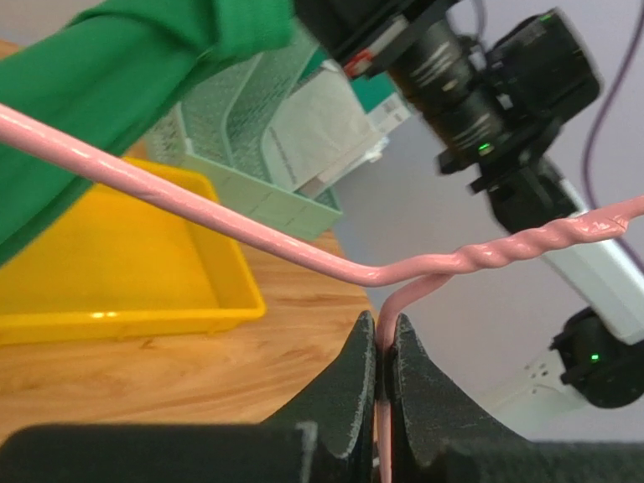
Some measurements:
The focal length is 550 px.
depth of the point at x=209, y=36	34.6 centimetres
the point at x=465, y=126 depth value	38.8 centimetres
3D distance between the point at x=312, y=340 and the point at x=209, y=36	60.3 centimetres
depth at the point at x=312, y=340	87.5 centimetres
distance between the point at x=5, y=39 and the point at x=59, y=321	51.1 centimetres
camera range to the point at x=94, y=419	56.5 centimetres
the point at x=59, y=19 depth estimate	85.0 centimetres
